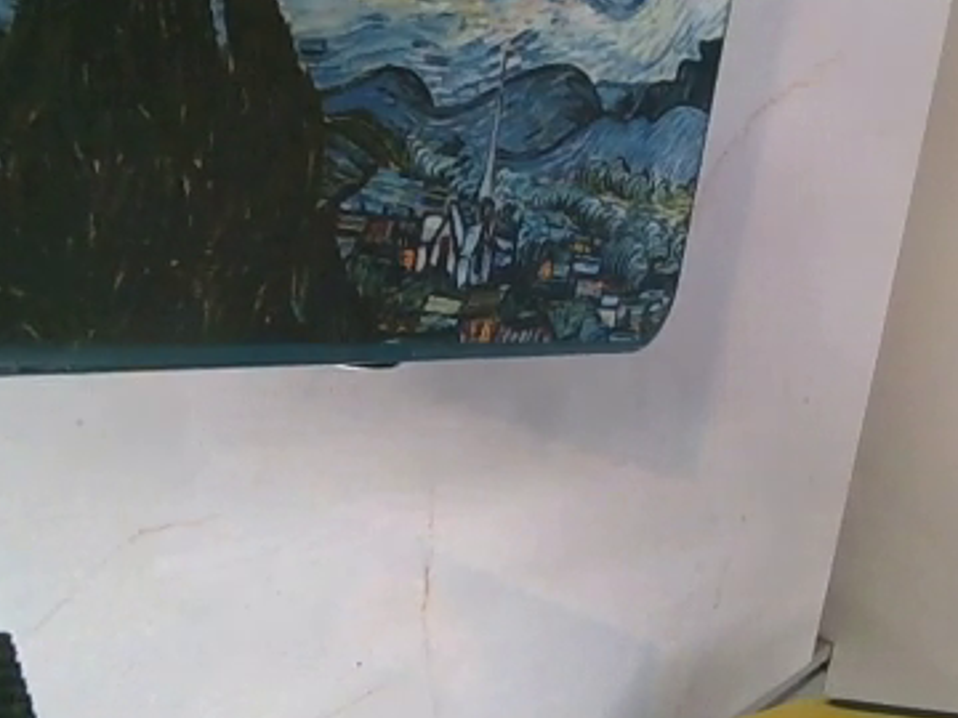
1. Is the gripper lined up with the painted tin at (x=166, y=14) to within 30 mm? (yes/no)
No
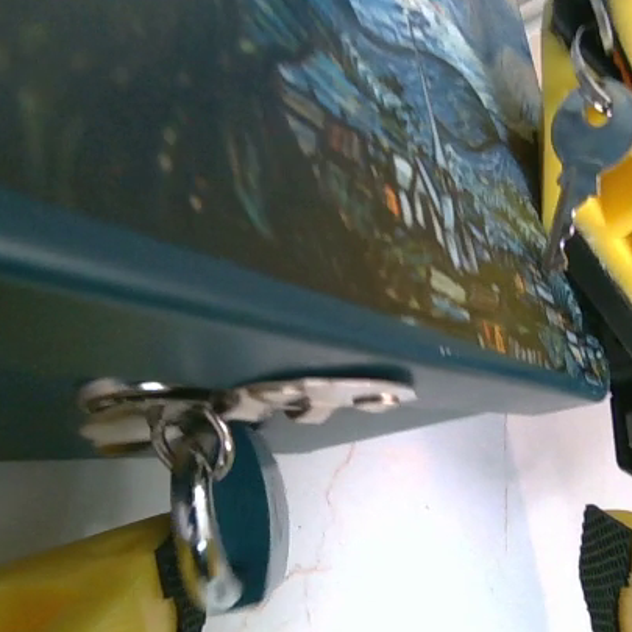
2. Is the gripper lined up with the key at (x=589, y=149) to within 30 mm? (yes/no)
No
